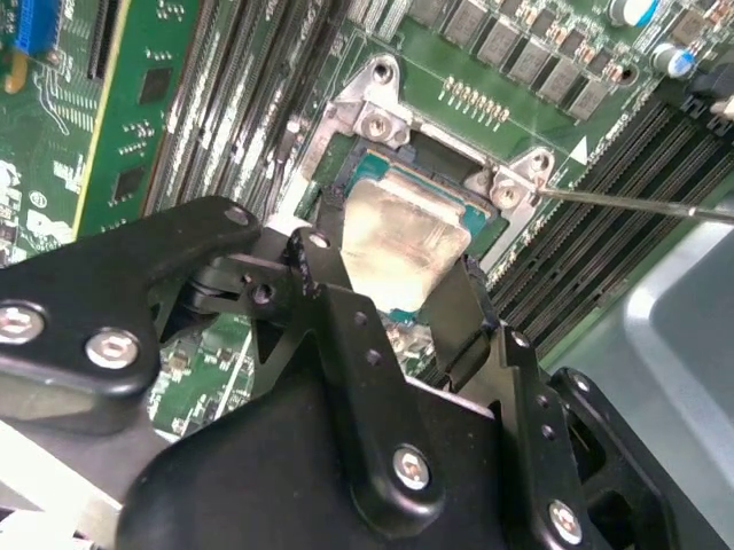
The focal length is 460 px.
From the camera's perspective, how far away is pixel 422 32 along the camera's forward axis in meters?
0.12

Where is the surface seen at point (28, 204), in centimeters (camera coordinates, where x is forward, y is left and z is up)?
(15.1, 11.3, 2.3)

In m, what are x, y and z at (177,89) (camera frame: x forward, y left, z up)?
(0.125, 0.052, 0.051)

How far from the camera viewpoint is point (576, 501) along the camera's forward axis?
73mm

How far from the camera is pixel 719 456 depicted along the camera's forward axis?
0.406ft

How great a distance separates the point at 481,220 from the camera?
147 mm

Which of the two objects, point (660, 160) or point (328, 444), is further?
point (660, 160)

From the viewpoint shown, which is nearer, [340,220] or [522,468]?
[522,468]

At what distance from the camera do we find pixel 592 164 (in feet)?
0.47

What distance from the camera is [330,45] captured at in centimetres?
12.3

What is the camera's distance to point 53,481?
5.4 centimetres

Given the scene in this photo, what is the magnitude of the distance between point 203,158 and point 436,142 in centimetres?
7.1

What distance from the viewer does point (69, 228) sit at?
0.512 ft

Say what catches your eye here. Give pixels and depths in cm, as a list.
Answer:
- cpu (403,236): 14.5 cm
- socket (372,120): 12.9 cm

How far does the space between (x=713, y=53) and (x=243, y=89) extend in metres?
0.13

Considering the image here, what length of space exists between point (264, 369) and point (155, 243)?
0.120 ft

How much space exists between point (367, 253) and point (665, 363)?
105 mm

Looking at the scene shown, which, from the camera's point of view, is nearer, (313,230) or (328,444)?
(328,444)
